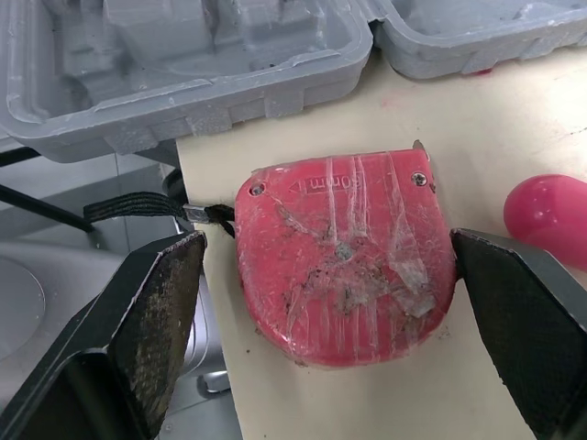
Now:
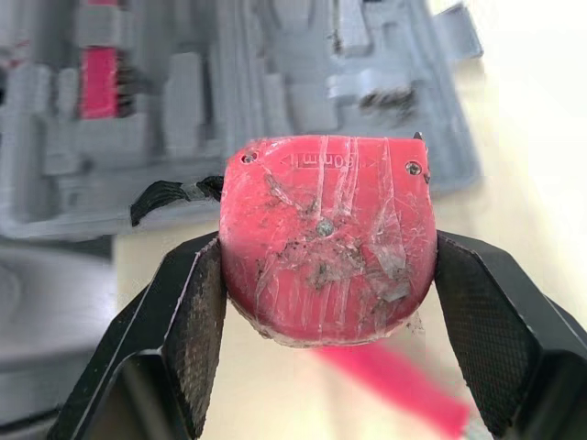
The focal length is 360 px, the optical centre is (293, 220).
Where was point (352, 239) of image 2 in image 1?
moved
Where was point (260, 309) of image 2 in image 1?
moved
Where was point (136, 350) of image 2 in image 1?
on the gripper
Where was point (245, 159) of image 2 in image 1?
moved
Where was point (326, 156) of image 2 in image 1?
moved
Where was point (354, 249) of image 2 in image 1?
moved
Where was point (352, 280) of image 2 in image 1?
moved
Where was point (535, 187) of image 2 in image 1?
out of view
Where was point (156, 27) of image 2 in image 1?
out of view
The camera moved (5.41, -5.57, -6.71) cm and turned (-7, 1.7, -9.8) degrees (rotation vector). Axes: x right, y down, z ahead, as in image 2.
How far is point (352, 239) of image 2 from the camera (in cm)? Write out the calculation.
Match in image 1: it moved, so can't triangulate
Estimated depth ≈ 8.7 cm
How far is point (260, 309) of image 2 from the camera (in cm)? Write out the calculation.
Match in image 1: it moved, so can't triangulate
Estimated depth ≈ 8.6 cm
